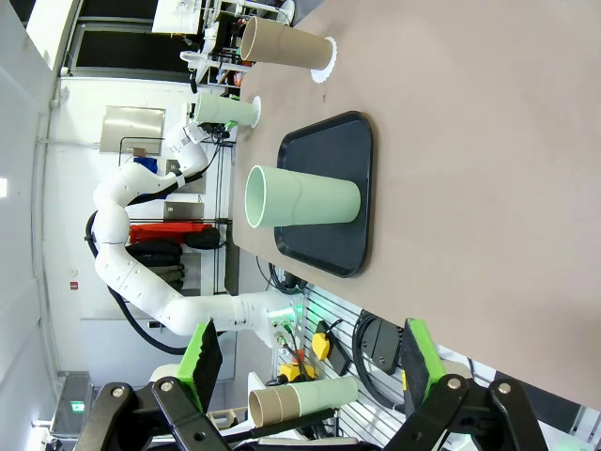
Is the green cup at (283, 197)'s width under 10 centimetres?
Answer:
yep
